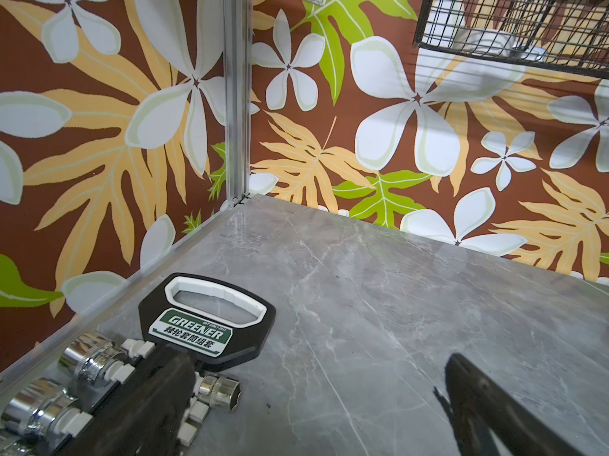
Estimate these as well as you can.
Input: Next: depth of the spot at (465, 60) minus depth of the spot at (477, 372). (Unit: centimeters)
Output: I'd say 29.9 centimetres.
Input: Tell me the distance between the camera and the spot at (18, 294). (Unit: centimeters)
Output: Maybe 25.1 centimetres.
Input: Farther one, the spot at (542, 153) or the spot at (212, 319)?
Output: The spot at (542, 153) is further away.
Input: How far away from the viewer does the spot at (147, 315) sit (centimeters)?
Output: 25.2 centimetres.
Input: Please compute the straight-line distance between the spot at (147, 315) and the spot at (212, 319). (Unit: centimeters)
Output: It's about 5.8 centimetres.
Input: Checking: how far is the spot at (544, 122) from my camera right now (centimeters)?
Output: I'd say 38.0 centimetres.
